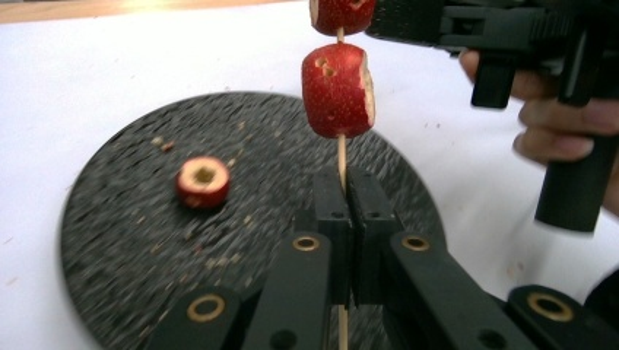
[request] Find the distance between the plate at pixel 132,241 and the camera. Use centimetres.
[reply] 15.6 cm.
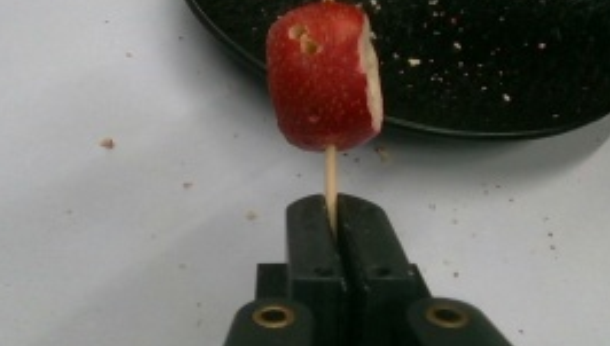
[request] Find the distance between the spot at 429,145 and the camera. Use centimetres.
[reply] 19.4 cm.
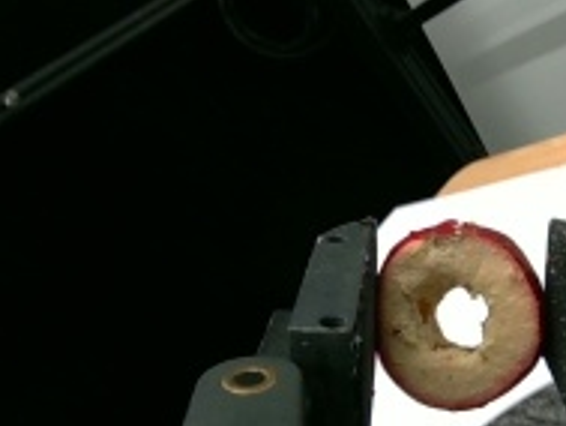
[request] Find the distance between the spot at 97,10 and the camera. Use centimetres.
[reply] 127.4 cm.
